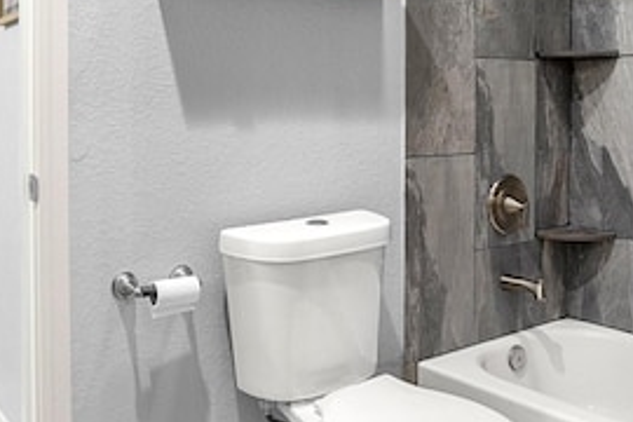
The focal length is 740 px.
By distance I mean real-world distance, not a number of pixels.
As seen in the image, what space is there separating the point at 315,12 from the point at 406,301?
883 millimetres

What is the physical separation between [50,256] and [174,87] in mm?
473

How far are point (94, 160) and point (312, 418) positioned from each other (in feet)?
2.50

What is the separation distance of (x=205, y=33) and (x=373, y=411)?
0.96m

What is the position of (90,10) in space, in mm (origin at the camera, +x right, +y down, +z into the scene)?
(-502, -446, 1615)

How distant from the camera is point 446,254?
231 cm

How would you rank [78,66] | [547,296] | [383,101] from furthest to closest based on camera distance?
1. [547,296]
2. [383,101]
3. [78,66]

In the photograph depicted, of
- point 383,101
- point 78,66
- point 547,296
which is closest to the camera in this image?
point 78,66

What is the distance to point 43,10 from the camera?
157 centimetres

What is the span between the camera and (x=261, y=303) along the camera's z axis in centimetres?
176

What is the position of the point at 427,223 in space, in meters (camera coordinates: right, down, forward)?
(0.34, 0.03, 2.26)

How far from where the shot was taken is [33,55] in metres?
1.58

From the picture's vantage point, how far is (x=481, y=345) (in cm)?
239

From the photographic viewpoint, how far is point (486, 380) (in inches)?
83.7

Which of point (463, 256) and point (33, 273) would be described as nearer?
point (33, 273)

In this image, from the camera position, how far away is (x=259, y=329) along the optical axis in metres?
1.77

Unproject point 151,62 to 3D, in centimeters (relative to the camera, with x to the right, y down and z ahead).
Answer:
(-39, -35, 171)

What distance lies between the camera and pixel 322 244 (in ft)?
5.73

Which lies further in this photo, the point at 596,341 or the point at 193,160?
the point at 596,341

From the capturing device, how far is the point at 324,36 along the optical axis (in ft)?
6.53

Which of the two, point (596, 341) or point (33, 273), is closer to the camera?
point (33, 273)

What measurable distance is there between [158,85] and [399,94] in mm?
755

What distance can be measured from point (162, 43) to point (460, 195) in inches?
42.2
